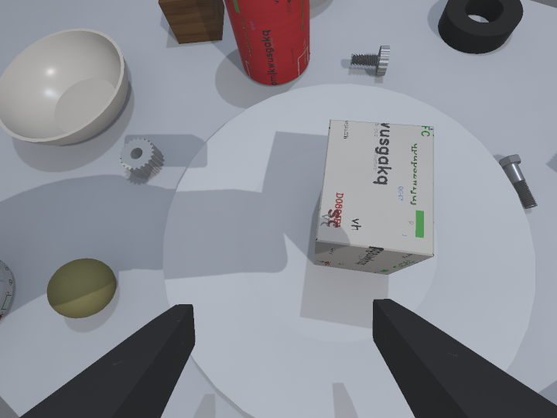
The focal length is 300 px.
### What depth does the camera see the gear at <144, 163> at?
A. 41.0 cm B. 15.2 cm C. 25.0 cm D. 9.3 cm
C

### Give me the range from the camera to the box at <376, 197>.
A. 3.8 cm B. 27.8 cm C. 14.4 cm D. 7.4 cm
C

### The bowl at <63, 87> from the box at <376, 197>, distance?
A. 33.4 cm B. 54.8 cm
A

